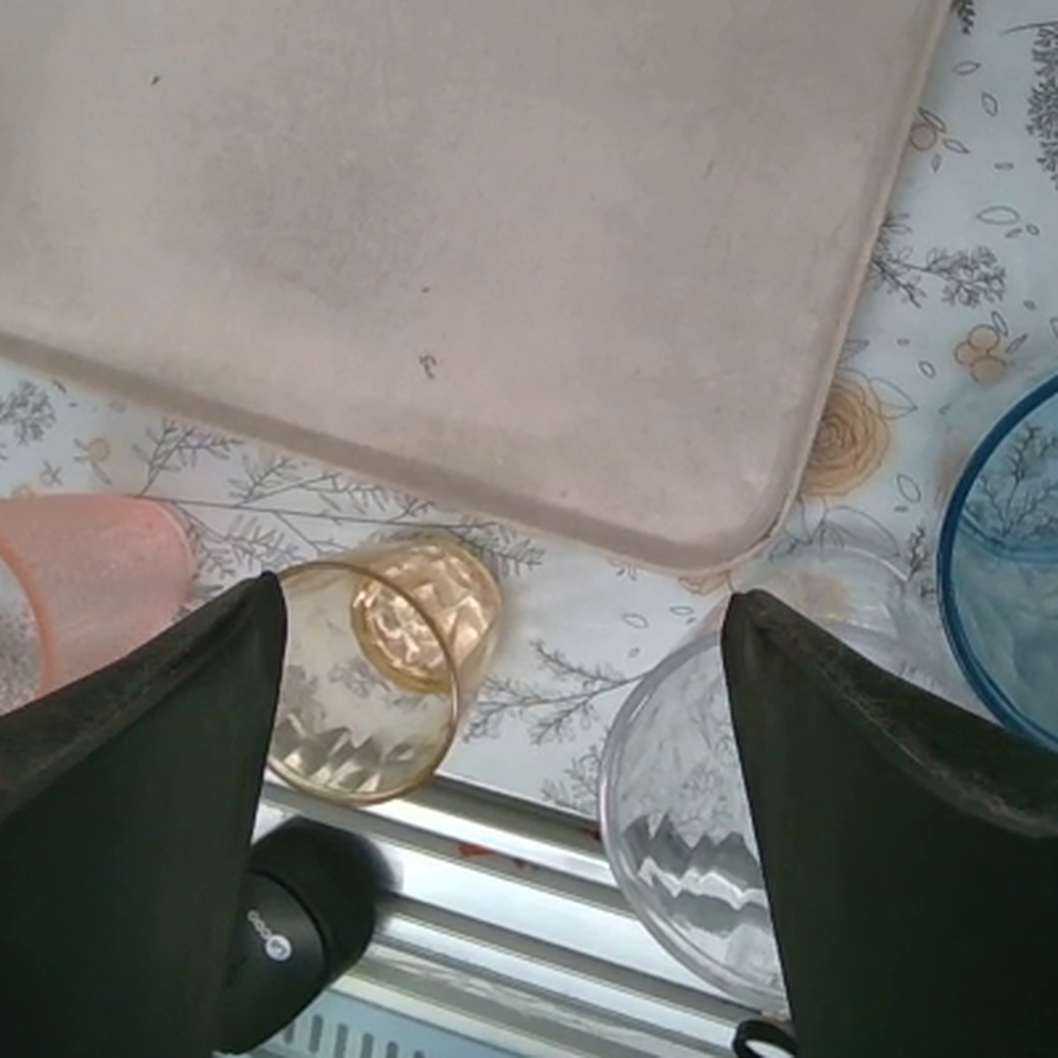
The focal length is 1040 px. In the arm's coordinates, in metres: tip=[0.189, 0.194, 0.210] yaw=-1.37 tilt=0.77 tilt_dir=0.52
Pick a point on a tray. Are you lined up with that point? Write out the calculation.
Tray: at (452, 175)
Going straight down, the gripper lands at: (690, 452)
Offset right in the image ≈ -0.080 m
Offset up in the image ≈ 0.089 m
Image right, in the arm's axes = (cos(yaw), sin(yaw)) = (cos(-1.37), sin(-1.37)) = (0.199, -0.980)
Image up, in the arm's axes = (-sin(yaw), cos(yaw)) = (0.980, 0.199)
Move = offset right × image right + offset up × image up = -0.080 × (0.199, -0.980) + 0.089 × (0.980, 0.199) = (0.071, 0.096) m
New position = tip + move = (0.189, 0.194) + (0.071, 0.096) = (0.260, 0.290) m
Length of the move = √(0.071² + 0.096²) = 0.119 m
Lined up (within 0.02 m)? 0.119 ≥ 0.02, so no
